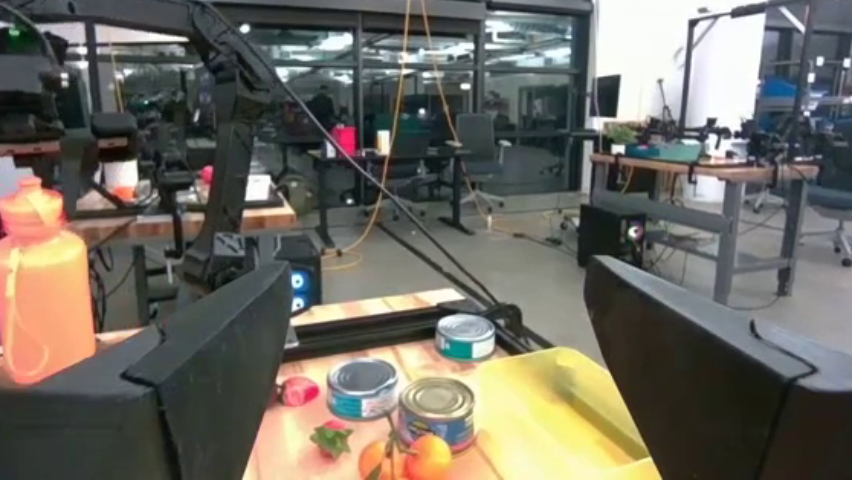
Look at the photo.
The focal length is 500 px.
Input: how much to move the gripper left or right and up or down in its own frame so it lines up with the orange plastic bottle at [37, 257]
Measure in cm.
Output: 32.1cm left, then 13.4cm down.
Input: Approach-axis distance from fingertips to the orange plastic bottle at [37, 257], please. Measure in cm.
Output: 27.7cm.
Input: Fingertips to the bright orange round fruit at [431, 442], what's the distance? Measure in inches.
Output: 15.7in.
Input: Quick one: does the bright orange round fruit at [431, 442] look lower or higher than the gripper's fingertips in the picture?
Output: Lower.
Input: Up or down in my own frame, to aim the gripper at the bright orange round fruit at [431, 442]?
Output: Down.
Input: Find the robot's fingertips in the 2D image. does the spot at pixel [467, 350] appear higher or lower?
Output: Lower.
